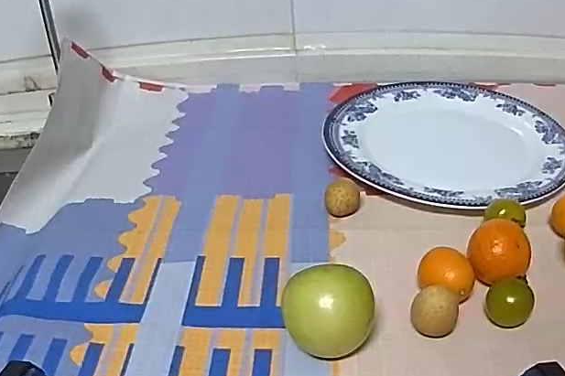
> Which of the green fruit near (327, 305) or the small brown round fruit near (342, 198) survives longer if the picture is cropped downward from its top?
the green fruit
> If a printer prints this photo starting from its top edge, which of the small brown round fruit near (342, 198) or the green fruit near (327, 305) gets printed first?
the small brown round fruit
